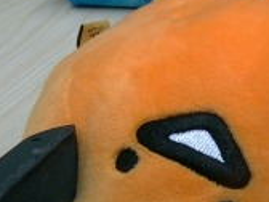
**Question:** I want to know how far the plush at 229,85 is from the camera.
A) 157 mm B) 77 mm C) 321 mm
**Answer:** B

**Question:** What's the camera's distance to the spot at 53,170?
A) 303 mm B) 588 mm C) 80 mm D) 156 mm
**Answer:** C

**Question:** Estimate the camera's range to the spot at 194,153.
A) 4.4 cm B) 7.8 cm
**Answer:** B

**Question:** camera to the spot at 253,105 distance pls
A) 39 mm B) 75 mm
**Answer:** B

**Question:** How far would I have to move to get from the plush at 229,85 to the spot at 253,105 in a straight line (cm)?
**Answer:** 0.7 cm

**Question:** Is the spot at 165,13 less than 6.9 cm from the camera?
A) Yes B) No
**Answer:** B

